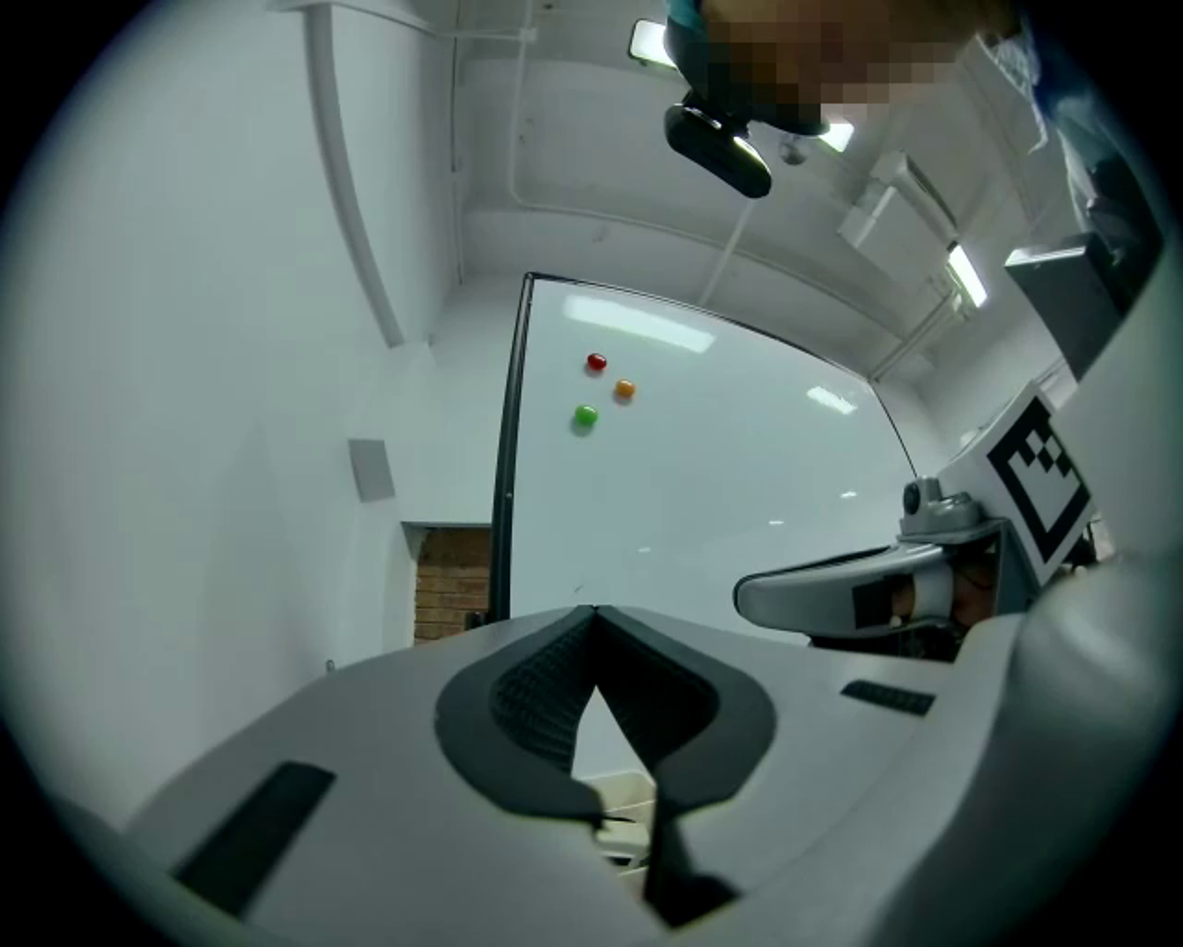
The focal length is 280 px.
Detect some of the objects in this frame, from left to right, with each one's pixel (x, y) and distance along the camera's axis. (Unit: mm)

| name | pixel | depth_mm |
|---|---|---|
| ceiling light | [596, 311] | 454 |
| whiteboard | [662, 455] | 350 |

